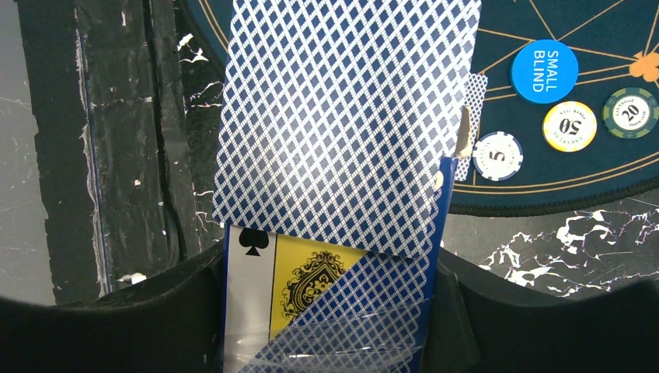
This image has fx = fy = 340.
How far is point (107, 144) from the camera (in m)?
0.311
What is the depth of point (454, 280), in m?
0.085
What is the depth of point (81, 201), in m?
0.312
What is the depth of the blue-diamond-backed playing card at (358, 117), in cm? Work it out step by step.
Physical size ≈ 6.5 cm
Opposite edges: (224, 101), (457, 130)
Size in the image = √((457 - 224)² + (130 - 101)²) = 235 px
Distance from the camera = focal length · physical size / size in the image = 340 · 6.5 / 235 = 9.4 cm
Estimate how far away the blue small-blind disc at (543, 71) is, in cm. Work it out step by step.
Physical size ≈ 5.2 cm
Opposite edges: (520, 96), (568, 47)
Size in the image = √((568 - 520)² + (96 - 47)²) = 69 px
Distance from the camera = focal length · physical size / size in the image = 340 · 5.2 / 69 = 25.6 cm
